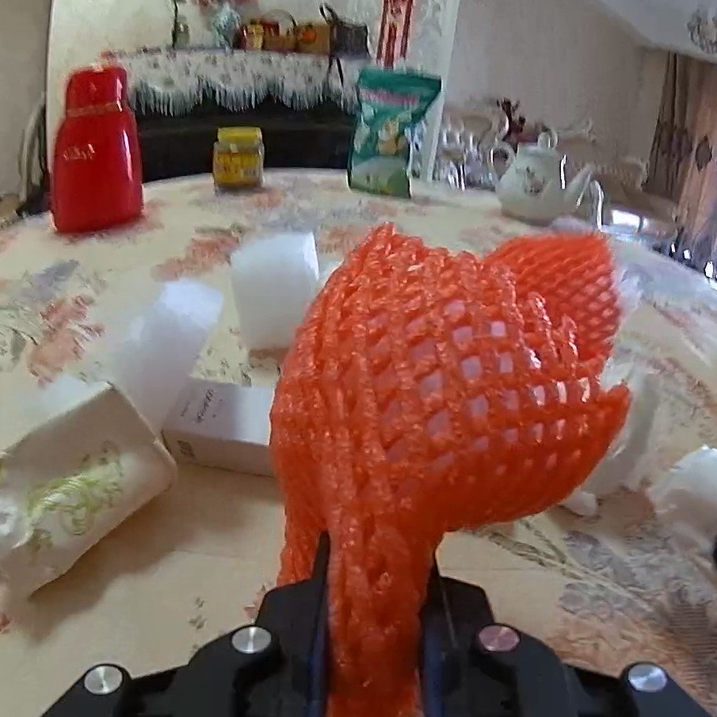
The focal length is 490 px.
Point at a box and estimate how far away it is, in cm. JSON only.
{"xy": [217, 426], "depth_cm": 20.3}
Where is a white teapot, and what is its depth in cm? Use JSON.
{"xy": [534, 190], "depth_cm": 72.9}
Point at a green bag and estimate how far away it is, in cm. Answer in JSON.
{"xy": [398, 101], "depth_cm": 69.8}
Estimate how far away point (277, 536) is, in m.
0.190
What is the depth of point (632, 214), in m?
3.476
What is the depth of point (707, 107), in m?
3.285
